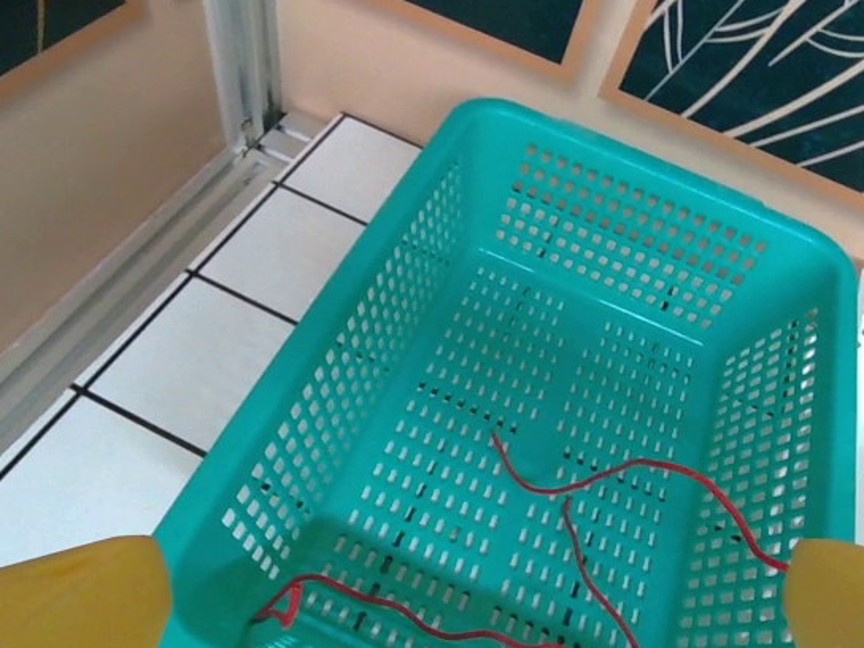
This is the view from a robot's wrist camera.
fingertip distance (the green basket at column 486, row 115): 34.4 centimetres.
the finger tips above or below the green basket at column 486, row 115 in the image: Below.
